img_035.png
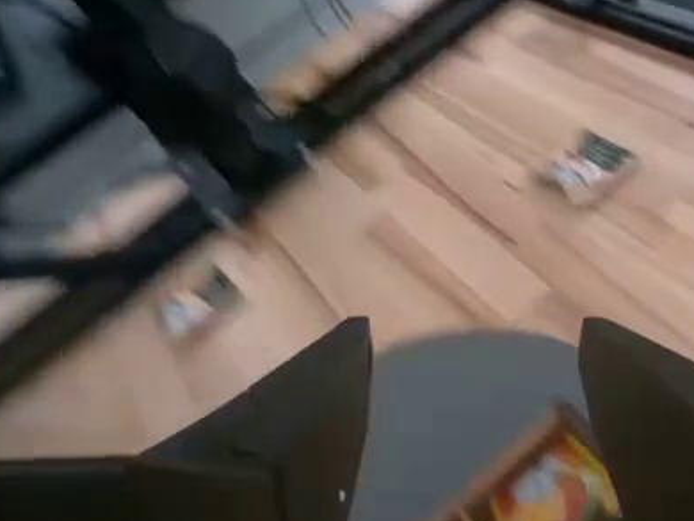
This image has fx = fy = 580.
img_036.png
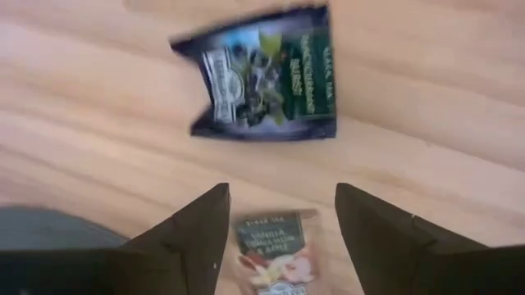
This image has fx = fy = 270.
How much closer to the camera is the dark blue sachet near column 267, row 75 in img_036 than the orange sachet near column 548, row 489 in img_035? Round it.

18 cm

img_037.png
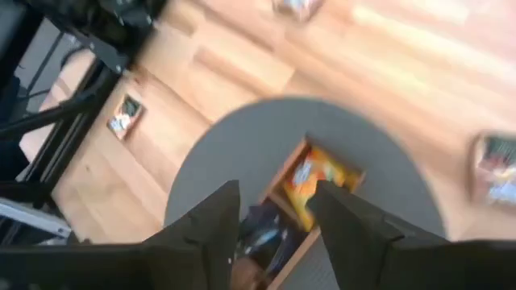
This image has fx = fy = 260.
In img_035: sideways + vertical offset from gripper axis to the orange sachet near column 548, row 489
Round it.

Right by 5 cm, down by 17 cm

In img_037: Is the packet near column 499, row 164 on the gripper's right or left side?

Right

